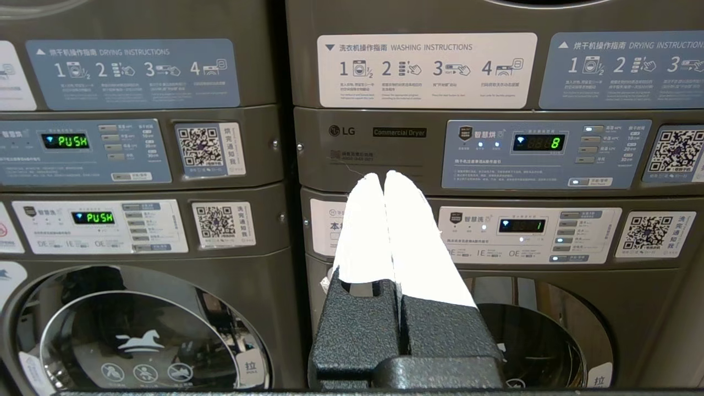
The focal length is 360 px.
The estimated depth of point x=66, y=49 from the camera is 496 mm.
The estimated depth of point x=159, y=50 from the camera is 500 mm.
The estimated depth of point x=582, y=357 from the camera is 698 mm.
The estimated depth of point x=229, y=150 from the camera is 567 mm.
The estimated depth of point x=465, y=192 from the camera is 542 mm.
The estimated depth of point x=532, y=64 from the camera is 462 mm.
